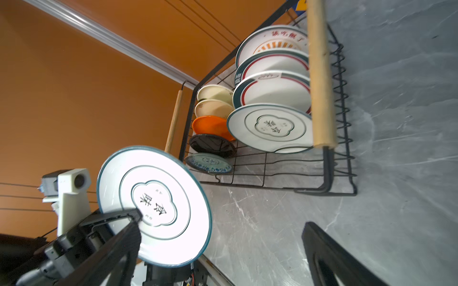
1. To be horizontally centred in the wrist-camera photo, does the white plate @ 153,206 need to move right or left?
right
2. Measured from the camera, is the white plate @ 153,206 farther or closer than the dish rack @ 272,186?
closer
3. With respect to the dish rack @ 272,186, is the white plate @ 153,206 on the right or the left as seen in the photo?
left
